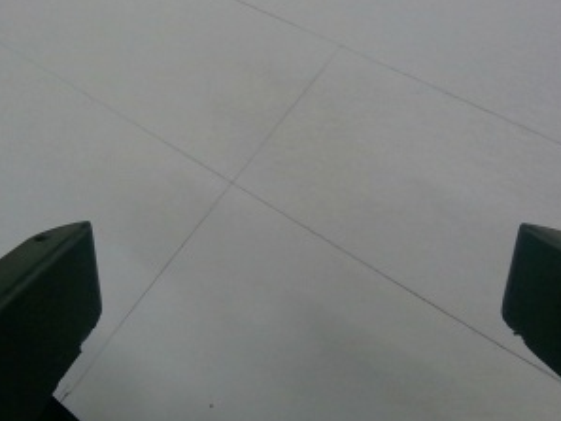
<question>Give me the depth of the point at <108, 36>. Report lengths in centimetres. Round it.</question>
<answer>22 centimetres.</answer>
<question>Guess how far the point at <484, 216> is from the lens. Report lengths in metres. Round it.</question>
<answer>0.17 metres.</answer>
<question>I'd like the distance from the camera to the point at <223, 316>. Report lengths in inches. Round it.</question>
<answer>6 inches.</answer>
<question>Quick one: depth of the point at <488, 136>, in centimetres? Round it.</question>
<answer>19 centimetres.</answer>
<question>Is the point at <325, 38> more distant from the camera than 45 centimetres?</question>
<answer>No.</answer>
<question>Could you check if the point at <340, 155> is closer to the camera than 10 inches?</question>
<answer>Yes.</answer>
